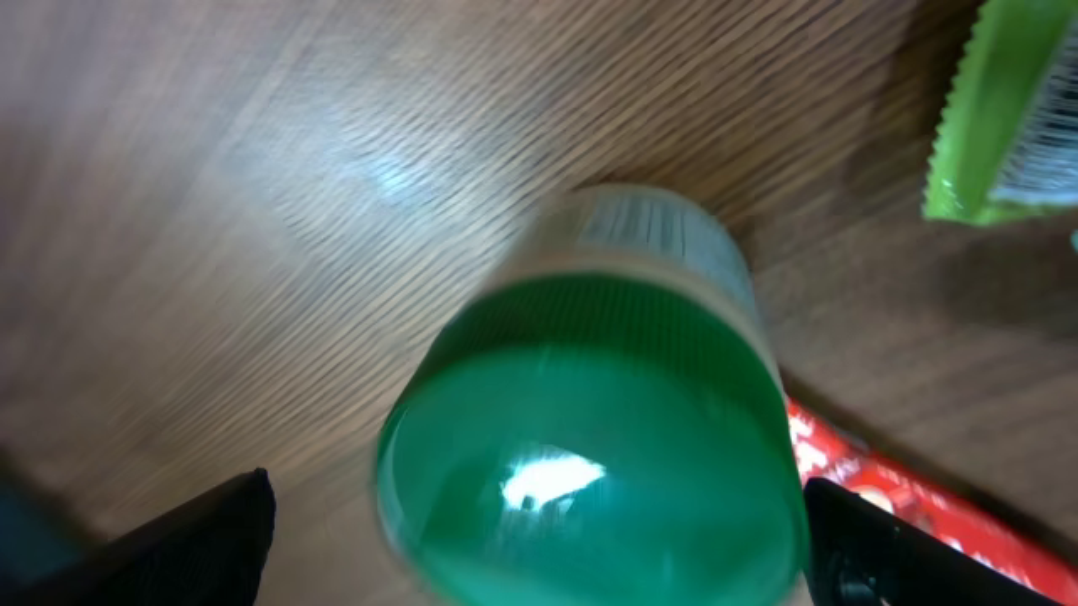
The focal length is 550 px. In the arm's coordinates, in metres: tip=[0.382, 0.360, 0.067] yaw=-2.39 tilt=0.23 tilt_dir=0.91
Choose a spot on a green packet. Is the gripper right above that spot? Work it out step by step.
Green packet: at (1004, 159)
Going straight down, the gripper lands at: (532, 501)
Offset right in the image ≈ 0.080 m
Offset up in the image ≈ 0.052 m
Image right, in the arm's axes = (cos(yaw), sin(yaw)) = (cos(-2.39), sin(-2.39)) = (-0.731, -0.683)
Image up, in the arm's axes = (-sin(yaw), cos(yaw)) = (0.683, -0.731)
Move = offset right · image right + offset up · image up = 0.080 · (-0.731, -0.683) + 0.052 · (0.683, -0.731) = (-0.023, -0.093) m
Goal = tip + move = (0.382, 0.360) + (-0.023, -0.093) = (0.359, 0.267) m
Distance to move = √((-0.023)² + (-0.093)²) = 0.096 m
Lined up (within 0.02 m)? 0.096 ≥ 0.02, so no
